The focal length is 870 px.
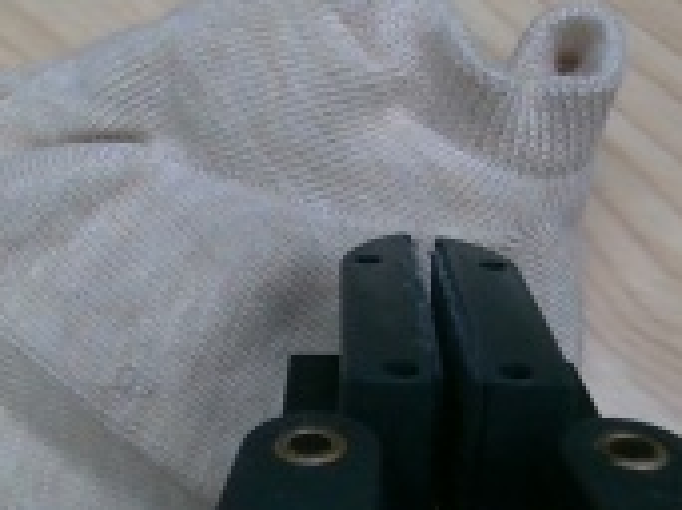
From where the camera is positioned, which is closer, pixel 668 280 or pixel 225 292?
pixel 225 292

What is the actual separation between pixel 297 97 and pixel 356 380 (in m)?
0.042

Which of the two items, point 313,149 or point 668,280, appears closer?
point 313,149

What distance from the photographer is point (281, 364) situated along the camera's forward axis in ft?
0.301

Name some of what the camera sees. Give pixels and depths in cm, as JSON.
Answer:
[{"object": "sock", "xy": [149, 249], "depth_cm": 9.5}]

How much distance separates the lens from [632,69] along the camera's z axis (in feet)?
0.487

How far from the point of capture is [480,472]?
7.2 cm

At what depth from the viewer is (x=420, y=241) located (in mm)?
102

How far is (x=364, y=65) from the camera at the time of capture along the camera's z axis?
103 mm

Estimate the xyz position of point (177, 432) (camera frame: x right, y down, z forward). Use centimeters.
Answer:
(-1.6, 1.8, 8.6)

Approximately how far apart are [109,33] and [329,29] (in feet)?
0.161

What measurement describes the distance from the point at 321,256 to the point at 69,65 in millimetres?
43

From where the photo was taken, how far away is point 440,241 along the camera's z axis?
0.308ft

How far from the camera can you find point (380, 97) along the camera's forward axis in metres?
0.104

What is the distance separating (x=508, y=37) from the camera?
0.485ft

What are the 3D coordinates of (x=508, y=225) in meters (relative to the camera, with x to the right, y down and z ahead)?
(0.020, -0.004, 0.103)

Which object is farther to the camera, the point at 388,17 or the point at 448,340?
the point at 388,17

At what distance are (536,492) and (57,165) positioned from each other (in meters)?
0.063
